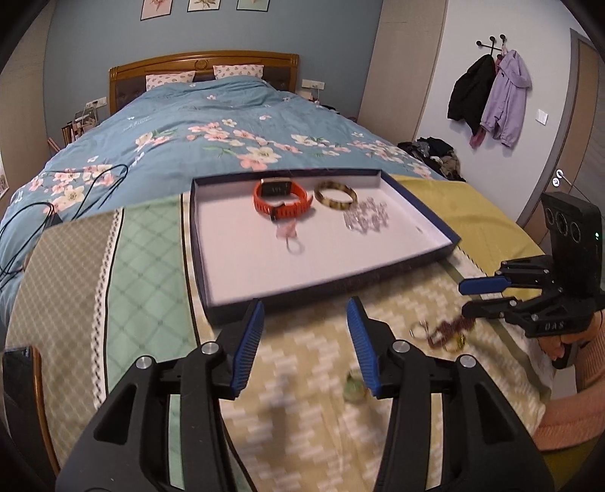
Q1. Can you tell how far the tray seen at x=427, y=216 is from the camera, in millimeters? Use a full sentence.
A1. The distance from the camera to the tray seen at x=427, y=216 is 301mm.

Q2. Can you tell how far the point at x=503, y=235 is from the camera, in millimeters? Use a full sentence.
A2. The distance from the camera to the point at x=503, y=235 is 356mm.

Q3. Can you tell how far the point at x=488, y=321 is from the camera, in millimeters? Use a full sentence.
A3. The distance from the camera to the point at x=488, y=321 is 197mm.

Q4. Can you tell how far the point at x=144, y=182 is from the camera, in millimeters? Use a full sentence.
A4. The distance from the camera to the point at x=144, y=182 is 381mm.

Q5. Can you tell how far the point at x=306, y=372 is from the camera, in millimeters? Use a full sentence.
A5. The distance from the camera to the point at x=306, y=372 is 147mm.

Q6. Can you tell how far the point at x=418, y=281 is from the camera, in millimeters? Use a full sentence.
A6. The distance from the camera to the point at x=418, y=281 is 231mm.

